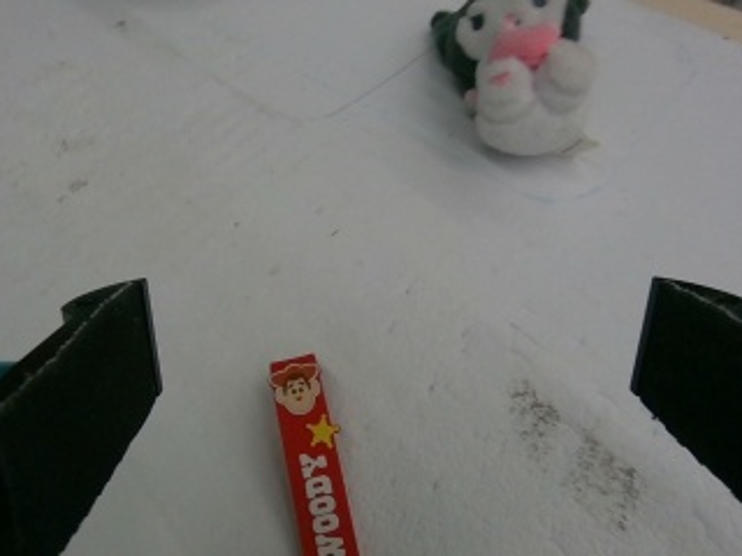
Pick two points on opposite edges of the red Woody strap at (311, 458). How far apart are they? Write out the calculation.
Physical size ≈ 1.6 cm
Edge pixels: (285, 464), (335, 454)
Apparent size = √((335 − 285)² + (464 − 454)²) = 51 px
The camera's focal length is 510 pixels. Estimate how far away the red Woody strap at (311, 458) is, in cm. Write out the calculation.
Depth = focal length × physical size / apparent size = 510 × 1.6 / 51 = 16.0 cm
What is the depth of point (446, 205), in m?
0.232
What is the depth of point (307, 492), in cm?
15.4
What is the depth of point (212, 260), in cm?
21.4
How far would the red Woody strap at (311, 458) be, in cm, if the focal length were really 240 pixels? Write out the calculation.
Depth = focal length × physical size / apparent size = 240 × 1.6 / 51 = 7.5 cm
